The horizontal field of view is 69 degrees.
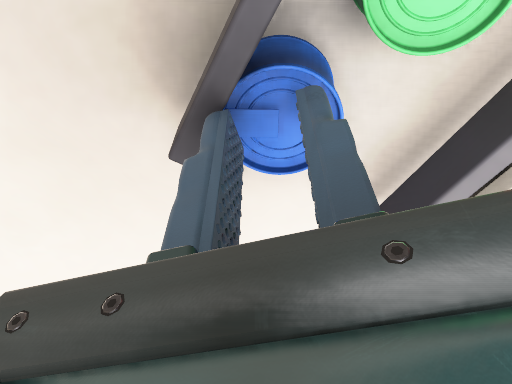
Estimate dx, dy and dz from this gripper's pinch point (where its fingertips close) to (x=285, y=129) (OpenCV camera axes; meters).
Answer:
(0.008, 0.001, 0.016)

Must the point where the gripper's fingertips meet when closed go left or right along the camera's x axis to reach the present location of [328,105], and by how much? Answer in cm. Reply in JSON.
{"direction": "right", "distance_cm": 2.0}

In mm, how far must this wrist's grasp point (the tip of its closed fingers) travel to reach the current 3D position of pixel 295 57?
29

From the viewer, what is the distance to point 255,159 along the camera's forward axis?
0.580 ft

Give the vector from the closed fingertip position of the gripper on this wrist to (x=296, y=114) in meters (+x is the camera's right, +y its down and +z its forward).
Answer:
(0.013, -0.005, 0.011)

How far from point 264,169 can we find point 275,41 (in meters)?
0.06

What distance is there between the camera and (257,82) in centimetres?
15.2

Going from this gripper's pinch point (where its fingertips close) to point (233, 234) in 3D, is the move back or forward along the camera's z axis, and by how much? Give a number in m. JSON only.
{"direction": "back", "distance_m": 0.038}

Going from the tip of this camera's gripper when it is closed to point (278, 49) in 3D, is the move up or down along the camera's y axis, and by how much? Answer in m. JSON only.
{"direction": "up", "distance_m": 0.032}

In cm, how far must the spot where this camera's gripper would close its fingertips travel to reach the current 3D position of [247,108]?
1.5

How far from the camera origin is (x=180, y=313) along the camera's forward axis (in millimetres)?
62

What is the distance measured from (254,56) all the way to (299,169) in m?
0.05

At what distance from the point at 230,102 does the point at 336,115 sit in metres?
0.05

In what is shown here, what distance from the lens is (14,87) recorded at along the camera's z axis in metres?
0.19

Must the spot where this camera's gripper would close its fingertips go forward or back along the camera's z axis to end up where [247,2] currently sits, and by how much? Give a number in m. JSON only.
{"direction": "back", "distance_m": 0.029}

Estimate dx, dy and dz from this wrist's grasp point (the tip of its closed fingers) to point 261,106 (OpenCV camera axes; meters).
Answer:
(-0.003, -0.008, 0.009)

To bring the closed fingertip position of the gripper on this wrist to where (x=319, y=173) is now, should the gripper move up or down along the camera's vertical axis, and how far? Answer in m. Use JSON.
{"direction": "down", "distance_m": 0.024}

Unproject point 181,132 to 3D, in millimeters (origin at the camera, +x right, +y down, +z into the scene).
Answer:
(-31, -25, 154)

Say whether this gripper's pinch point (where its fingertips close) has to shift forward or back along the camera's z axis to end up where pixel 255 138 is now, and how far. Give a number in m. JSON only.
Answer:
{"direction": "forward", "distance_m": 0.019}

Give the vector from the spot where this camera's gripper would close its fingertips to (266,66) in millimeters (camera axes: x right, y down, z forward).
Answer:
(-1, -20, -6)
